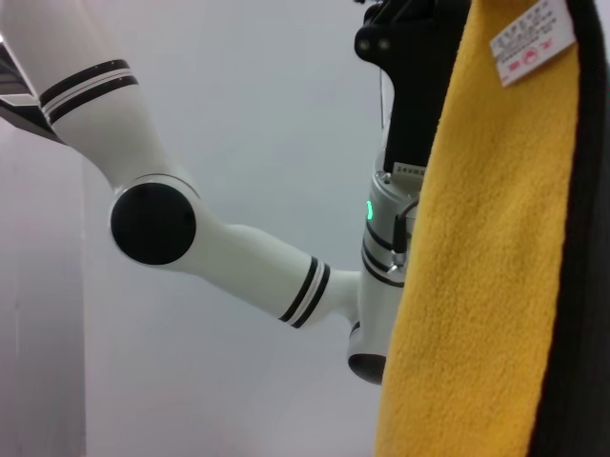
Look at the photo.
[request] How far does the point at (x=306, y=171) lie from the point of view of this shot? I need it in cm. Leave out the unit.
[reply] 77.6
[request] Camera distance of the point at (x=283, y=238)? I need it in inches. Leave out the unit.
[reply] 30.5
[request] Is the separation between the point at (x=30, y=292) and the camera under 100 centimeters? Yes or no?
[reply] no
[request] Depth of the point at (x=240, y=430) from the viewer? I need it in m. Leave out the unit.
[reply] 0.754
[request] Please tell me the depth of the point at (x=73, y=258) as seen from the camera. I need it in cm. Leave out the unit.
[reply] 298.4
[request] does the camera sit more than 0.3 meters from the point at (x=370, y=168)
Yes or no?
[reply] yes
